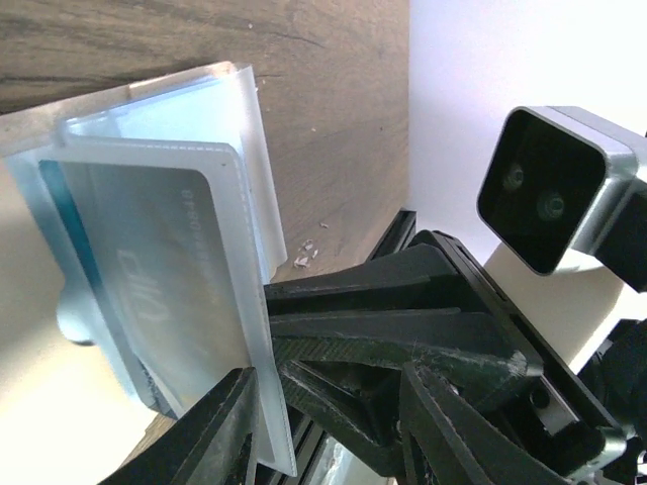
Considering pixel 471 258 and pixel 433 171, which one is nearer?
pixel 471 258

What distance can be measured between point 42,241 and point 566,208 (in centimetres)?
13.8

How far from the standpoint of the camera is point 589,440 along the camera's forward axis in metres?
0.11

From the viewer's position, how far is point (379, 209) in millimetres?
443

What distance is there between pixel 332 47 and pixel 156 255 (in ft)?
0.78

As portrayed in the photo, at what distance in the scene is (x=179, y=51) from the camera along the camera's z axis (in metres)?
0.14

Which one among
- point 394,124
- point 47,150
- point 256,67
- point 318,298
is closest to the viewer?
point 47,150

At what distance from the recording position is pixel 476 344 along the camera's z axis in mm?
112

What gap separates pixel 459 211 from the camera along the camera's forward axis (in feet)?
2.10

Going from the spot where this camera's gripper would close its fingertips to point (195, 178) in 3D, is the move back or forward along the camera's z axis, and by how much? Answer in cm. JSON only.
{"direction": "back", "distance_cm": 2.0}

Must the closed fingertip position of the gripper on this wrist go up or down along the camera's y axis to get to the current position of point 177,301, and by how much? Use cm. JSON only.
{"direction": "up", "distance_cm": 2.1}

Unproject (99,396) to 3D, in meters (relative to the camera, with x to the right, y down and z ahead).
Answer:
(-0.067, 0.044, 0.115)

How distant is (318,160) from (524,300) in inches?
6.72

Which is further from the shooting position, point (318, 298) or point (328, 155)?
point (328, 155)

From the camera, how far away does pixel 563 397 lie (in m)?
0.12

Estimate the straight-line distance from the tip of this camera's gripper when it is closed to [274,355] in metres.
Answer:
0.02

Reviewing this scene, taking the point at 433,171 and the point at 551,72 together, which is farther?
the point at 433,171

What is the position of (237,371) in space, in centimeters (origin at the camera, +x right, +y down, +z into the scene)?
(-2.0, 2.8, 8.7)

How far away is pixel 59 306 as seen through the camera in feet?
0.33

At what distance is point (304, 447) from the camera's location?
0.28 m

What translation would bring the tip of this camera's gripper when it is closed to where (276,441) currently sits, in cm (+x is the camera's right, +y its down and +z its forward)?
(-1.5, 1.9, 1.3)

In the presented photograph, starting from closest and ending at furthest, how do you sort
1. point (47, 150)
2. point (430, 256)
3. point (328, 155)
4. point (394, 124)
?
point (47, 150) → point (430, 256) → point (328, 155) → point (394, 124)

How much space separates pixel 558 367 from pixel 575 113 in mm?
79

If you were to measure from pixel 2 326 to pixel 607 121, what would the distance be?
0.559ft

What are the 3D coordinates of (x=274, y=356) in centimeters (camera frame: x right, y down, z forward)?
(-1.4, 3.0, 10.6)

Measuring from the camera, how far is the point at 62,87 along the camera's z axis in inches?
4.07
